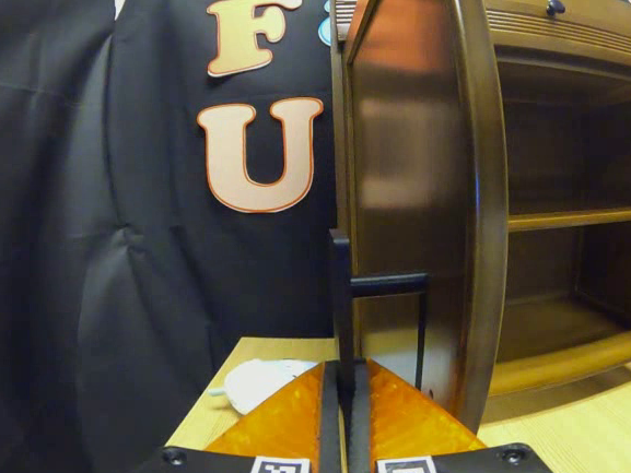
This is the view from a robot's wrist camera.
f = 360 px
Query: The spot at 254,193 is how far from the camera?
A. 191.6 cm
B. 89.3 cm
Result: B
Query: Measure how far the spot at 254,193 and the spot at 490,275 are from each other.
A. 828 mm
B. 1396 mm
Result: A
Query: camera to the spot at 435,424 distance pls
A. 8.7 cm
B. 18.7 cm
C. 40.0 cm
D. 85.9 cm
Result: A
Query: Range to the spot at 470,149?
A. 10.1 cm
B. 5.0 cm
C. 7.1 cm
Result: A
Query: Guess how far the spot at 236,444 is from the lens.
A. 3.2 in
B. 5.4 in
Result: A
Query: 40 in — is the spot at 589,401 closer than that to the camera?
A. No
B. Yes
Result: B
